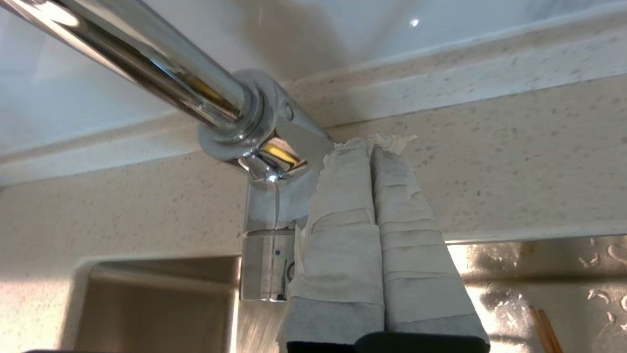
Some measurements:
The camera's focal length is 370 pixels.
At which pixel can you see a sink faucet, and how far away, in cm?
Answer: x=134, y=42, 12.2 cm
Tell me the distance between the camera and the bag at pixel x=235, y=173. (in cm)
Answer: Not in this picture
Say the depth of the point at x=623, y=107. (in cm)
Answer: 20.2 cm
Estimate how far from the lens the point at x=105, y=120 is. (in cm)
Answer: 30.9 cm
